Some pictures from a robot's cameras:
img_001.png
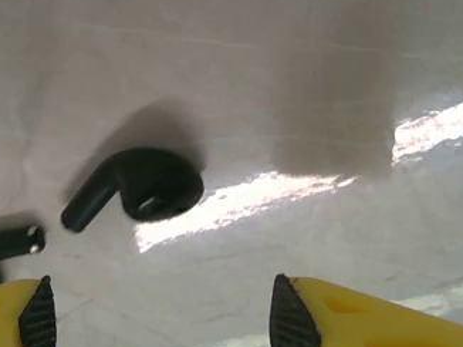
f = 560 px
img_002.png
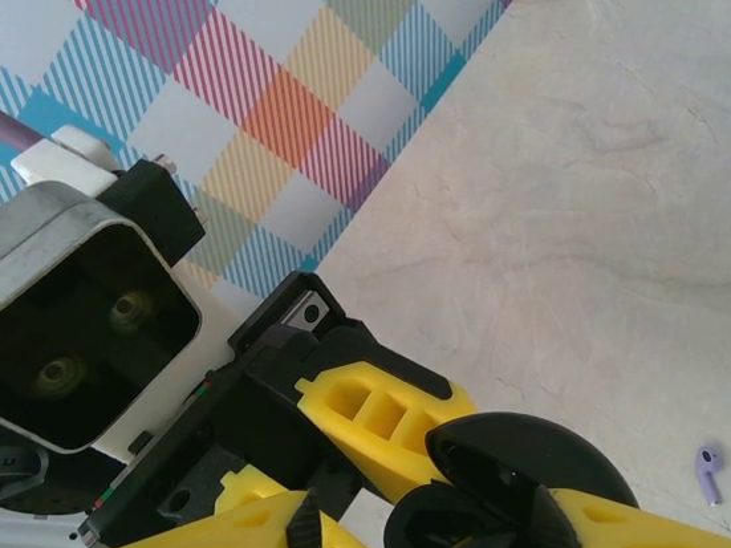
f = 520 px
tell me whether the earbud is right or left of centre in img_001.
Left
